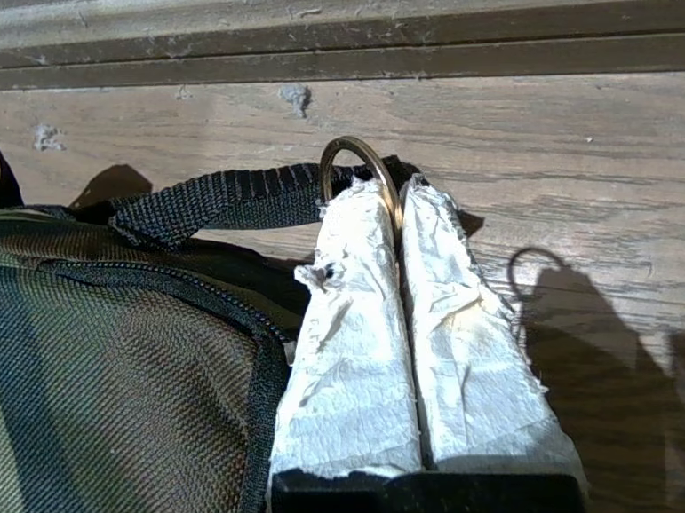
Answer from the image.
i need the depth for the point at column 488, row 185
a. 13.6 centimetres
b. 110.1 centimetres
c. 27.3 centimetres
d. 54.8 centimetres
c.
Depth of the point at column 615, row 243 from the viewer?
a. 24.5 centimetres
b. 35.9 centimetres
a.
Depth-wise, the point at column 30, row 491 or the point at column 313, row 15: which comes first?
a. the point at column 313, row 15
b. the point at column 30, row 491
b.
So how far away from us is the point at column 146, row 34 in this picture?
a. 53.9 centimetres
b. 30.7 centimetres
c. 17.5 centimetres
b.
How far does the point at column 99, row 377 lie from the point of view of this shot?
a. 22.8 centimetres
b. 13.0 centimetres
b.
